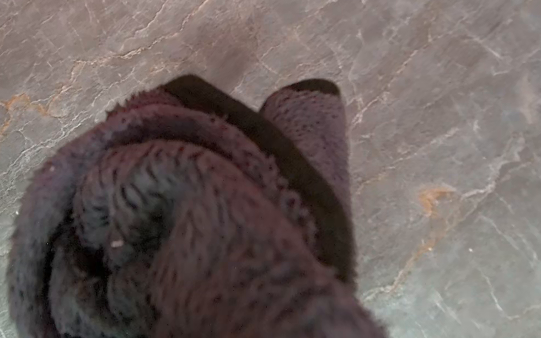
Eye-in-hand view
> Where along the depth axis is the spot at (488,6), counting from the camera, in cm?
Its depth is about 24.4 centimetres.
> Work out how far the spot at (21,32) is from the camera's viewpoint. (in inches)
Estimated at 8.8 inches.
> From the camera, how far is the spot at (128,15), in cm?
23.0 centimetres, roughly.
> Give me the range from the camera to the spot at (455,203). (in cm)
About 23.2 centimetres.
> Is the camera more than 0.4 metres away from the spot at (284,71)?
no
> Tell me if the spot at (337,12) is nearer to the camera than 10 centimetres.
no
